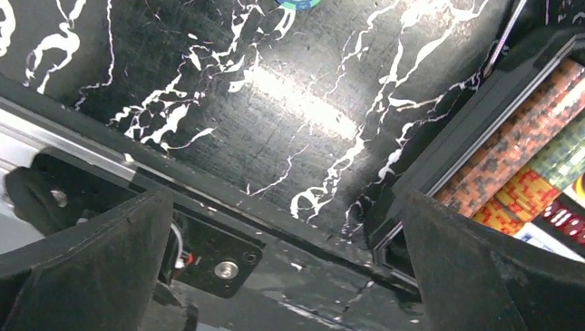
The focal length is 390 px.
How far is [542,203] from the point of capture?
29.4 cm

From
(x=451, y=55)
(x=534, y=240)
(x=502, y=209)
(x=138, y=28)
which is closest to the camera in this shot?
(x=138, y=28)

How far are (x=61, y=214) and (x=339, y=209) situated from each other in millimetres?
230

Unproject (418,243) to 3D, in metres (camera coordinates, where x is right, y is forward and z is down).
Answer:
(0.041, 0.130, 0.025)

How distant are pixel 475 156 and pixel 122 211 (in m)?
0.25

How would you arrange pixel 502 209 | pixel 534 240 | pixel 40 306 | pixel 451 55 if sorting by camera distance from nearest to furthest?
pixel 40 306, pixel 451 55, pixel 502 209, pixel 534 240

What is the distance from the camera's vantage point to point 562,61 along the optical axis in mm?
251

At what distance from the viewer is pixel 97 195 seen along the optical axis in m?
0.31

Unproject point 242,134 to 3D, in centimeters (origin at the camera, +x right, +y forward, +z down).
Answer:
(-3.8, 29.9, -2.4)

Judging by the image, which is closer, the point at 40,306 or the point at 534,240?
the point at 40,306

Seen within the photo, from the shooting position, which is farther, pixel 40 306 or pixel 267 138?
pixel 267 138

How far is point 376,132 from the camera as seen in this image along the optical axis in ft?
1.01

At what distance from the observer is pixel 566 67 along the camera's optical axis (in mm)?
251

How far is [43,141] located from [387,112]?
0.26 m

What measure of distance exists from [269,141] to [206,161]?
5.2 cm

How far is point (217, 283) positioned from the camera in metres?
0.36

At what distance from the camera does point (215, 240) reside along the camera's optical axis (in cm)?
34.4

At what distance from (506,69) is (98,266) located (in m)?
0.28

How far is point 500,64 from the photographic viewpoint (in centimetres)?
27.6

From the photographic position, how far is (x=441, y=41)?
276mm

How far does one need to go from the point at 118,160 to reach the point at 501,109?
0.909 ft

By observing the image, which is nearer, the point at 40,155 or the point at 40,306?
the point at 40,306

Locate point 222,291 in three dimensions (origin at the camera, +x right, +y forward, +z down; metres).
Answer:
(-0.065, 0.371, 0.118)
